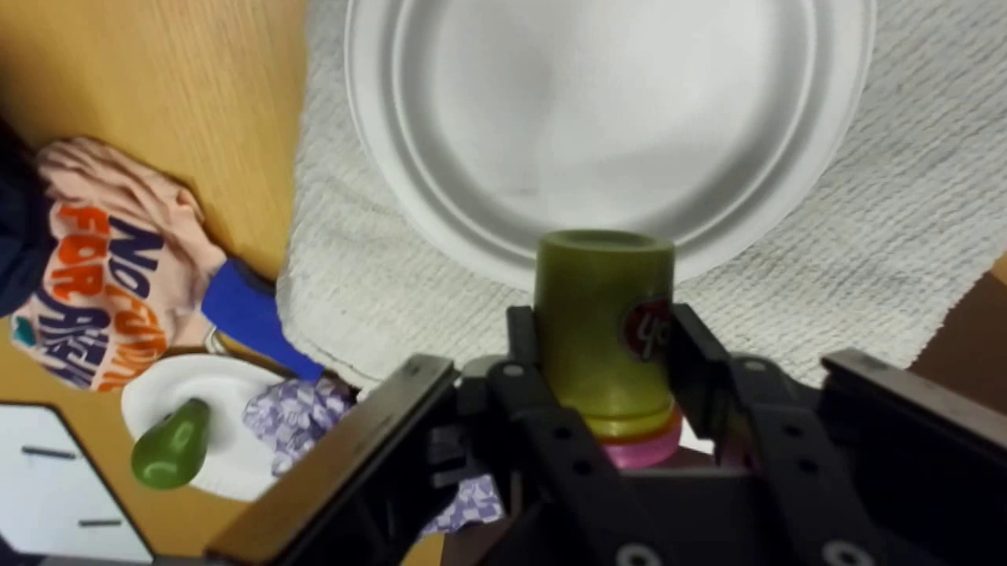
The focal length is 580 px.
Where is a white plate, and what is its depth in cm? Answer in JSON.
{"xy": [641, 115], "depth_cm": 21.2}
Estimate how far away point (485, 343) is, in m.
0.264
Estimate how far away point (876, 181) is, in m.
0.221
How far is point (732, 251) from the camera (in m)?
0.223
